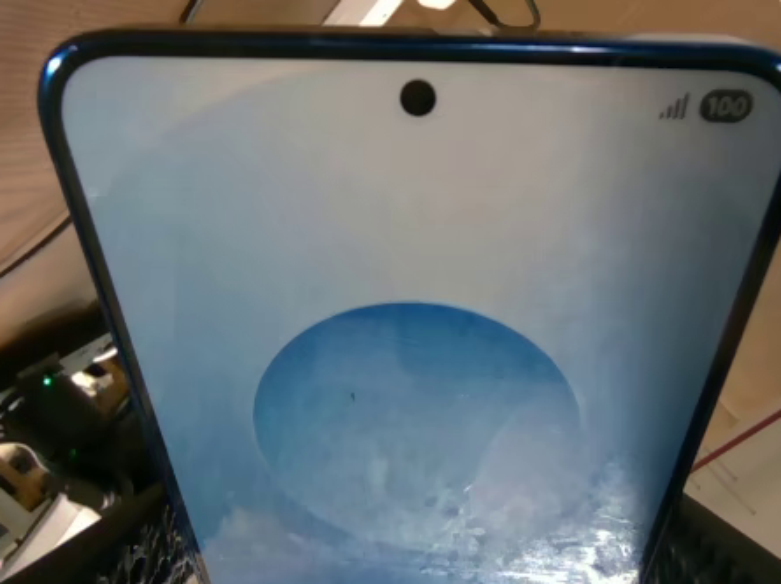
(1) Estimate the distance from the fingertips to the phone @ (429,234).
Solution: about 5.1 cm
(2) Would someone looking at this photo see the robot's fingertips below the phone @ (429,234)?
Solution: yes
